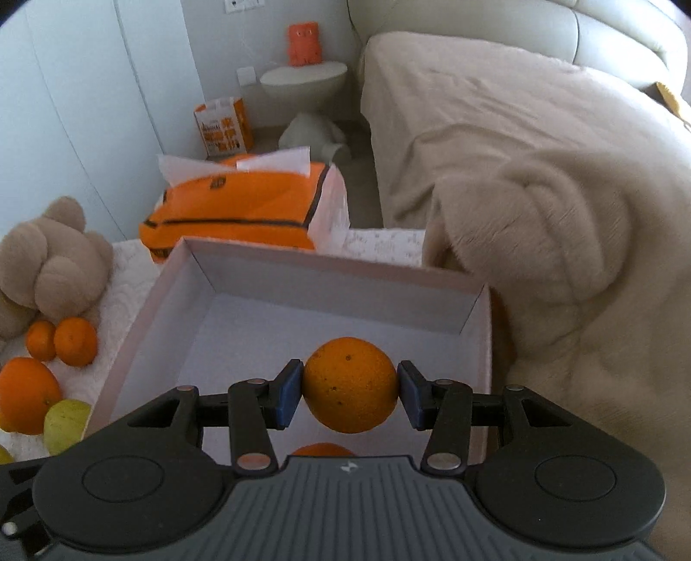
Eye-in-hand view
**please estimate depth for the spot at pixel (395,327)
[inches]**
8.6 inches.

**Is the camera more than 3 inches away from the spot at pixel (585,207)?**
Yes.

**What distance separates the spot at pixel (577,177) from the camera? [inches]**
4.4 inches.

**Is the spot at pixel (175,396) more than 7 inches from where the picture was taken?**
No.

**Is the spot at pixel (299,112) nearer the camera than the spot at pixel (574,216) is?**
No.

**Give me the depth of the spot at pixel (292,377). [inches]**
4.3 inches.

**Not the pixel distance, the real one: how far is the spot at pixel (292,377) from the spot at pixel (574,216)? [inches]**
5.2 inches.

